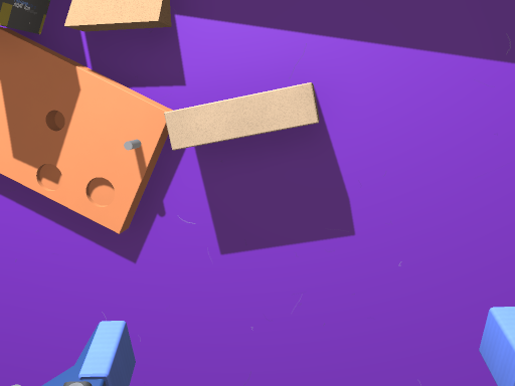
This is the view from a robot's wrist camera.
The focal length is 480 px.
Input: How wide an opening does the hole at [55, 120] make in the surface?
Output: 2.0 cm
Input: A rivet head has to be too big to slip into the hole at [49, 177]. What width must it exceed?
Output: 2.7 cm
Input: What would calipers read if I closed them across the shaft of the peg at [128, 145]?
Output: 0.8 cm
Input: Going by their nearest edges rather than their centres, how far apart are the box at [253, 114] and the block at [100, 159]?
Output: 0.9 cm
